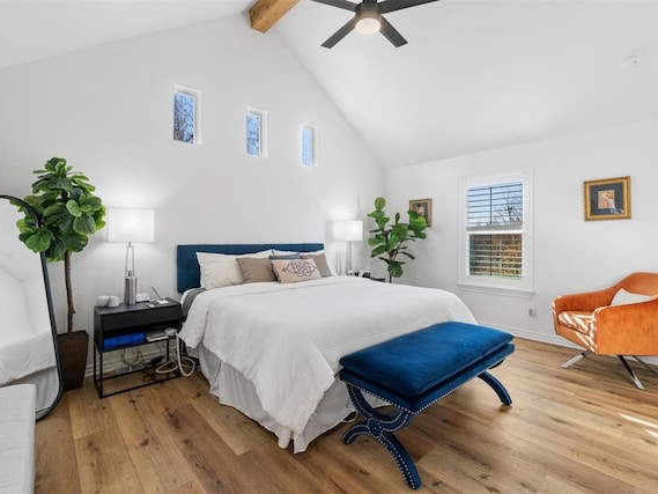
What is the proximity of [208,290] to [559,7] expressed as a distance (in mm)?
3795

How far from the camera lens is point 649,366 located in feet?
10.5

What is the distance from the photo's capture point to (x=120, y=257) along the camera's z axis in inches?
125

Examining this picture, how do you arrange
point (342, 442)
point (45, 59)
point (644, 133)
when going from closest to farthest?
point (342, 442)
point (45, 59)
point (644, 133)

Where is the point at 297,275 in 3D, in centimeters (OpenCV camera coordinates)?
(-32, 29, 348)

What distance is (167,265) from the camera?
342 cm

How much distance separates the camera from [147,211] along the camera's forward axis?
2955mm

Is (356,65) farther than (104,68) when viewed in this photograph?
Yes

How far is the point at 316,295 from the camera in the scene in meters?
2.84

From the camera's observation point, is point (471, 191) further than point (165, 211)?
Yes

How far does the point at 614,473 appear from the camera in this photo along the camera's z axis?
178 centimetres

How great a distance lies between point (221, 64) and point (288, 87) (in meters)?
0.94

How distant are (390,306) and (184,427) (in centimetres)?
158

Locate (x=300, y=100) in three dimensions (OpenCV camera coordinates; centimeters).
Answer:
(-39, -198, 461)

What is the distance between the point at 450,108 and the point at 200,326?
369cm

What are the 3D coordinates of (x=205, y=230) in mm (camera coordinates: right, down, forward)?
(-1342, -176, 3699)

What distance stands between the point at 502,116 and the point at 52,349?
15.8ft

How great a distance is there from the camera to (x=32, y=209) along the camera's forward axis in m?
2.48

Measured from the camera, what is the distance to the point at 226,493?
1628mm

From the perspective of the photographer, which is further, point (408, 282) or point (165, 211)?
point (408, 282)

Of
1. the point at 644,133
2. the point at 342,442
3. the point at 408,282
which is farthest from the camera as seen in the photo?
the point at 408,282

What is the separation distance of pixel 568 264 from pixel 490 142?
1.70m

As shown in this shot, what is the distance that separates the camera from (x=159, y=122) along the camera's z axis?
3395 mm
